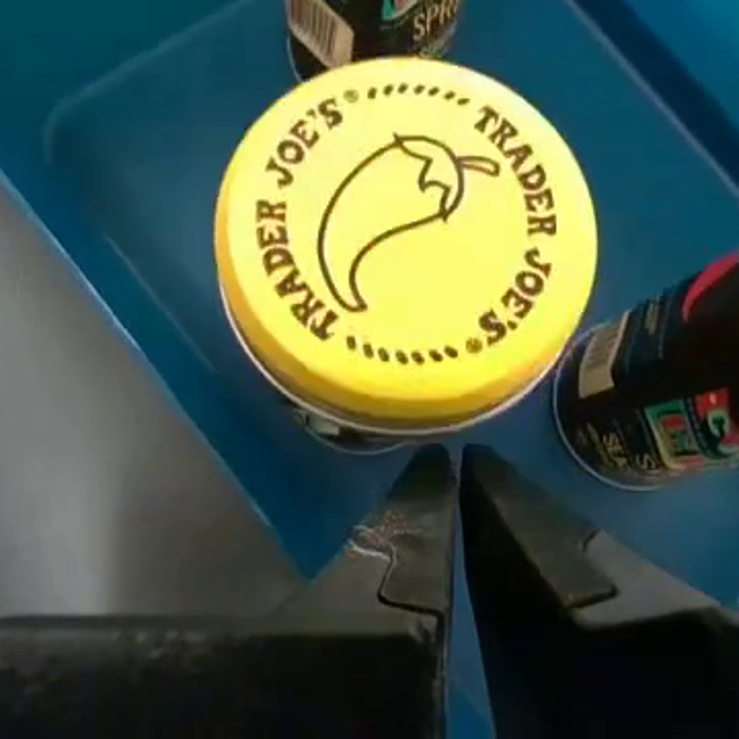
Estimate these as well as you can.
The yellow lid — how wide is it in reality? 48mm.
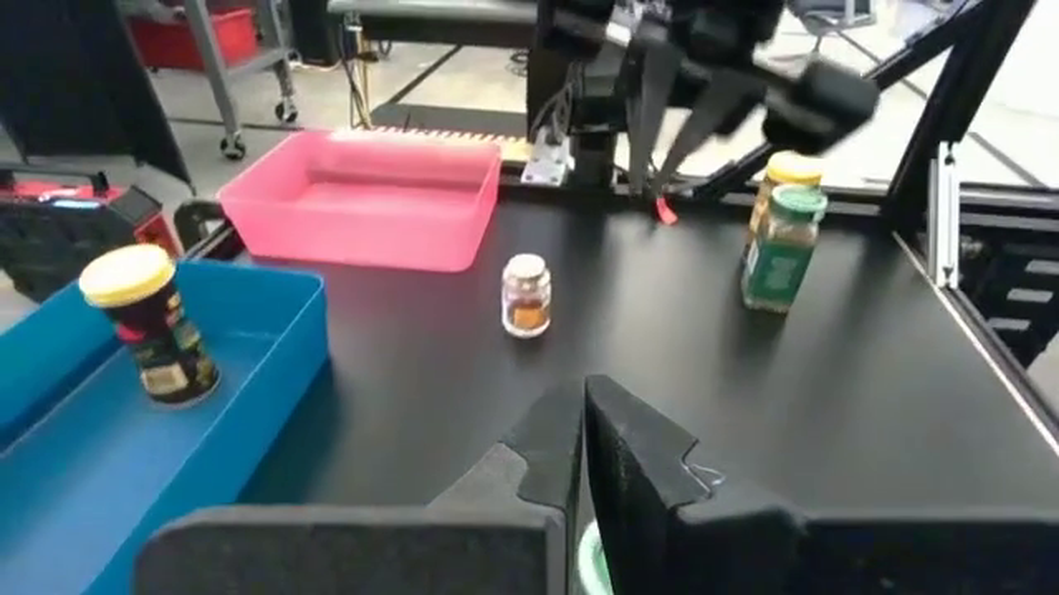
The pink-lid jar — how wide is it in reality? 41mm.
